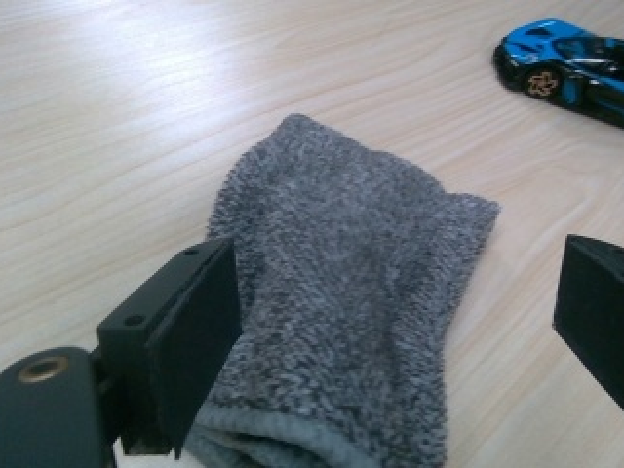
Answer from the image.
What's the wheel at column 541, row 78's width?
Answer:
0.022 meters
